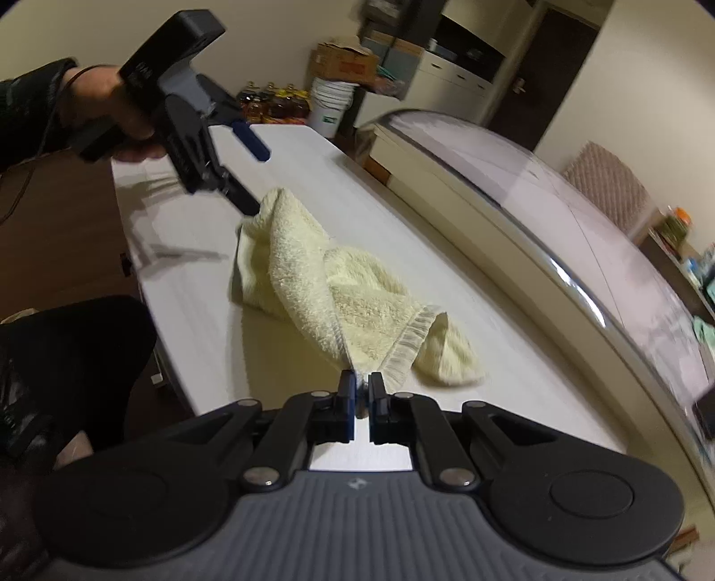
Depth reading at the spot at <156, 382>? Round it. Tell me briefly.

About 71 cm.

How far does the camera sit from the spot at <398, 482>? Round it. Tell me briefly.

The spot at <398, 482> sits about 5 cm away.

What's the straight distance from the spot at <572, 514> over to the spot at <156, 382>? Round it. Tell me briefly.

Somewhere around 89 cm.

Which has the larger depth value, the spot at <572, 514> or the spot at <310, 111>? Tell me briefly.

The spot at <310, 111>.

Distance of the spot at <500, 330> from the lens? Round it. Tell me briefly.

The depth is 37 cm.

